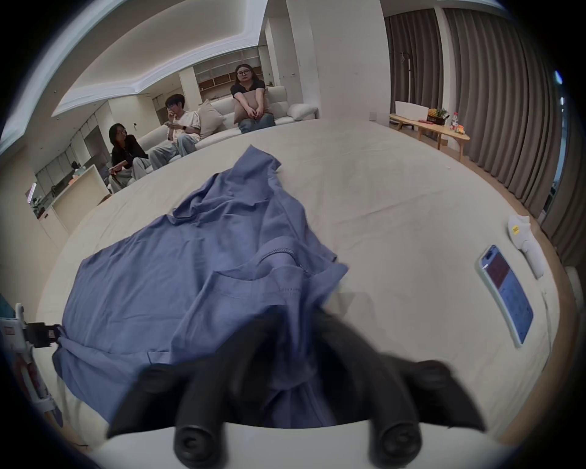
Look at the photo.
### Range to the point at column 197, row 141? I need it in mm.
1461 millimeters

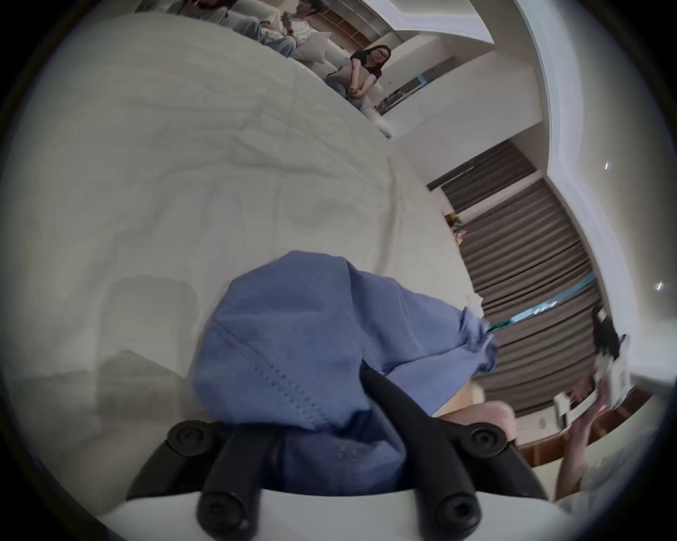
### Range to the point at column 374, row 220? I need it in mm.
339 millimeters

